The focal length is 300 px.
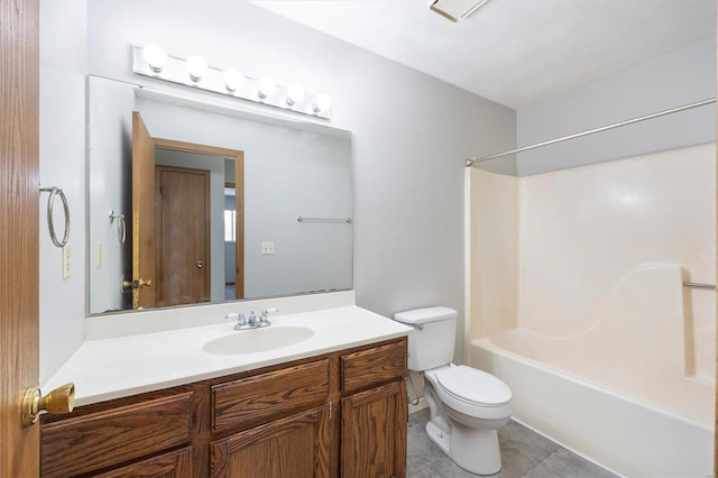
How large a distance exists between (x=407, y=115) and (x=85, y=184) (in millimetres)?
1815

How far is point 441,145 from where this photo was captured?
2262 mm

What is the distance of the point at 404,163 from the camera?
207 cm

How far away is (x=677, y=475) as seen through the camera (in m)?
1.41

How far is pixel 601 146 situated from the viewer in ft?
7.61

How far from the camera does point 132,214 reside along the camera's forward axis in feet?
4.31

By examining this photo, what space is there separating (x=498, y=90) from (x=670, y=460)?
2.52m

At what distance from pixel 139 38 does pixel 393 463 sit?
223 cm

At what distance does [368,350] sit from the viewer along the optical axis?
1.30 metres

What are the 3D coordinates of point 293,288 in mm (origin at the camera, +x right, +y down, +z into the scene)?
(-364, 277, 1654)

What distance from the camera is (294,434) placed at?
1104 mm

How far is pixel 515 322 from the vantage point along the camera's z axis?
2.68 m

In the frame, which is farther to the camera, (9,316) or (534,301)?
(534,301)

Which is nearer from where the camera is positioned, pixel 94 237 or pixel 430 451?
pixel 94 237

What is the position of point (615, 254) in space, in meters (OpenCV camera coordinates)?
(1.87, 0.11, 2.17)

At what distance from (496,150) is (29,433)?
2.99 metres

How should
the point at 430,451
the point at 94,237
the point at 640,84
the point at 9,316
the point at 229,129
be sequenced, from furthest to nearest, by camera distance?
the point at 640,84
the point at 430,451
the point at 229,129
the point at 94,237
the point at 9,316

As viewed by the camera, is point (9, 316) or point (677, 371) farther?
point (677, 371)

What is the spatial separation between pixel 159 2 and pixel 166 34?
131mm

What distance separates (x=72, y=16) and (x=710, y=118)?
3.26 meters

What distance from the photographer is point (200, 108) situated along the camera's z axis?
1432 millimetres

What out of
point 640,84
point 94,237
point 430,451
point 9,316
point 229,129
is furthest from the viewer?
point 640,84

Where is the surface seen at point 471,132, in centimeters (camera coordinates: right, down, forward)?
(93, -87, 245)
